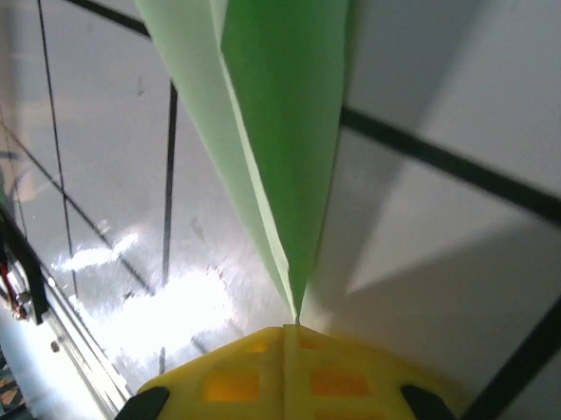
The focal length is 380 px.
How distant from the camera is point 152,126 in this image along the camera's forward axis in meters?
0.12

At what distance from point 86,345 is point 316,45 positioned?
272 millimetres

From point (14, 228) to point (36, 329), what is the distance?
128 millimetres

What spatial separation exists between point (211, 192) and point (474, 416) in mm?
79

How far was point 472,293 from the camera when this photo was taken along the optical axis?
0.06m

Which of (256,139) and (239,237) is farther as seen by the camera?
(239,237)

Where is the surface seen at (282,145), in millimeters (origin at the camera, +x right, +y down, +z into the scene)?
(0, -14, 79)

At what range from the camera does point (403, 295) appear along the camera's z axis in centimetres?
7.2

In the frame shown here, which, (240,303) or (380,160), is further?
(240,303)

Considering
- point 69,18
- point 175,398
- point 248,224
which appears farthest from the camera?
point 69,18

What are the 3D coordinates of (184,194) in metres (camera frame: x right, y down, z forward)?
(-0.030, -0.005, 0.116)

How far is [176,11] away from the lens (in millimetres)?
94

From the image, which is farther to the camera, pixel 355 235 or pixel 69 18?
pixel 69 18

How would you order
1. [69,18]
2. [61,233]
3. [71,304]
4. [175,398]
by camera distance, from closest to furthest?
[175,398], [69,18], [61,233], [71,304]

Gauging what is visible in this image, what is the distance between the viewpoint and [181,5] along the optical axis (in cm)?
9.2

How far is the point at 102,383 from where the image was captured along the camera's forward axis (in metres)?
0.26

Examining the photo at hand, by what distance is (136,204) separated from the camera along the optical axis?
0.465 ft

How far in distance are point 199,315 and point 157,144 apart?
6.0 cm

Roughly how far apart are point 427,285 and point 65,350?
34.0 centimetres

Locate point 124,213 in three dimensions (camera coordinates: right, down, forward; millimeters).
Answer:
(-64, 2, 152)

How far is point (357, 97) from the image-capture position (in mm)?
67

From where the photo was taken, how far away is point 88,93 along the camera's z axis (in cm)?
14.4

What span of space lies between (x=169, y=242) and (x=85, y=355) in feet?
0.65
